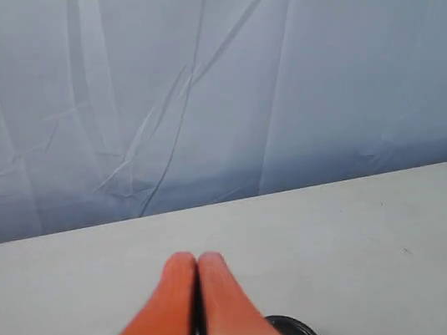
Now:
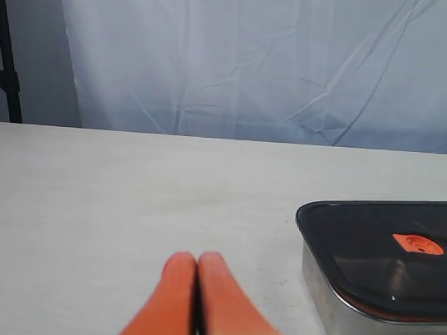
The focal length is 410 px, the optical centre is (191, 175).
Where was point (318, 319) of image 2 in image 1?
out of view
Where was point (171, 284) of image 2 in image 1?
on the gripper
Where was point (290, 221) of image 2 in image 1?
out of view
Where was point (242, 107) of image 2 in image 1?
[39, 191]
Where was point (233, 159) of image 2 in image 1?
[35, 276]
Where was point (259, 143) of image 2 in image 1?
[65, 237]
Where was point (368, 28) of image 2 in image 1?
[153, 98]
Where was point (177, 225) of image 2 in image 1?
out of view
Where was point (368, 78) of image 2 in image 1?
[164, 142]
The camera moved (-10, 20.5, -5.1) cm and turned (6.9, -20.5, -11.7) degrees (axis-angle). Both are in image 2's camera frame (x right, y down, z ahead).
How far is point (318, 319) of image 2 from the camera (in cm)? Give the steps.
In image 1: out of view, so can't triangulate
Depth ≈ 35.9 cm
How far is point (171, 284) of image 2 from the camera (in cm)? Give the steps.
In image 1: it moves with the camera, so can't triangulate
Depth ≈ 9.5 cm
